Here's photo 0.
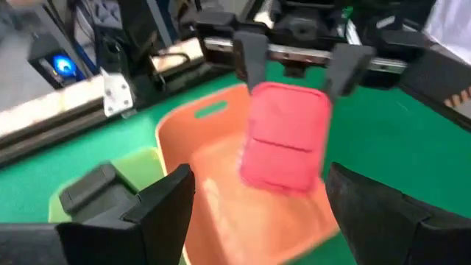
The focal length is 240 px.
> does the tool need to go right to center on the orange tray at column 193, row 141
no
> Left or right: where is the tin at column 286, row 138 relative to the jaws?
right
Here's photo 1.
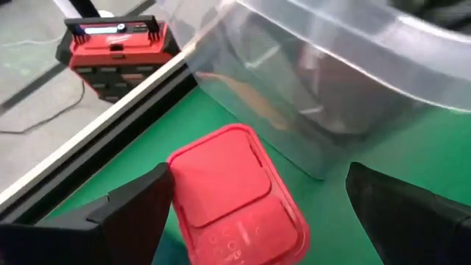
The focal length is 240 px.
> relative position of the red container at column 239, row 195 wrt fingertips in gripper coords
left: 9 mm, then down: 5 mm, then back: 7 mm
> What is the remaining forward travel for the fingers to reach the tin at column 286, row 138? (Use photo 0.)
about 28 mm
